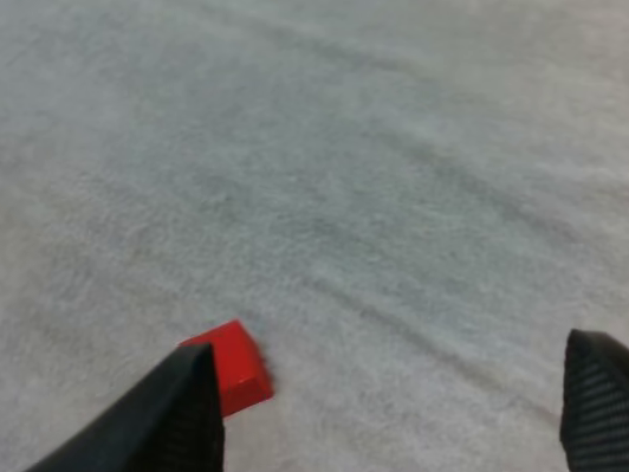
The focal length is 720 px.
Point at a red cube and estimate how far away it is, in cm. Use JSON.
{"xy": [228, 366], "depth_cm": 41.4}
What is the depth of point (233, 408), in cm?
42.8
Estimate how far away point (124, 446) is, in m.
0.08
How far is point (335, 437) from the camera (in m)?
0.42
